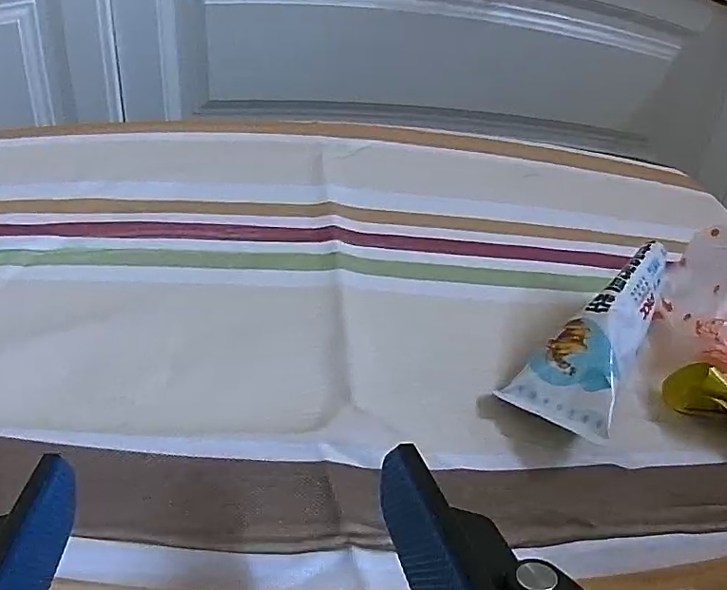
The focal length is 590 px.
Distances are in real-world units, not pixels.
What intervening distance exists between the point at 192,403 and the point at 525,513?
10.9cm

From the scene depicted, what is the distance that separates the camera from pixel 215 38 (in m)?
0.559

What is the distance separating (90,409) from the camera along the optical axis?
166 millimetres

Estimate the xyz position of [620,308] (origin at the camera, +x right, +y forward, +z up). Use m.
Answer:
(0.094, 0.197, -0.004)

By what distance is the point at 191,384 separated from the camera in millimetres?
181

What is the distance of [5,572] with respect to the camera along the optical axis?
0.224 ft

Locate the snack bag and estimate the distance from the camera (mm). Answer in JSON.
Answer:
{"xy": [590, 345], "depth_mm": 190}

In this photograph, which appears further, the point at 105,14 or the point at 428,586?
the point at 105,14

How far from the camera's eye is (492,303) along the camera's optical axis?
235 millimetres

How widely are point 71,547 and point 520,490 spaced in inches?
5.16

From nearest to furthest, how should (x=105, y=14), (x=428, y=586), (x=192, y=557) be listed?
1. (x=428, y=586)
2. (x=192, y=557)
3. (x=105, y=14)

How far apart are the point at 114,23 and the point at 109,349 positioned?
18.92 inches

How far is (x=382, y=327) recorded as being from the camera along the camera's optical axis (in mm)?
215

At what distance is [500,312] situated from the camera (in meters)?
0.231

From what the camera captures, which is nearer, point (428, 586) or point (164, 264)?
point (428, 586)

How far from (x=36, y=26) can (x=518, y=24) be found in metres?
0.524

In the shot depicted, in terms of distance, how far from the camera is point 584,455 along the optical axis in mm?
182

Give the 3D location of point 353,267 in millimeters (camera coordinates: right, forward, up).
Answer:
(-4, 239, 11)
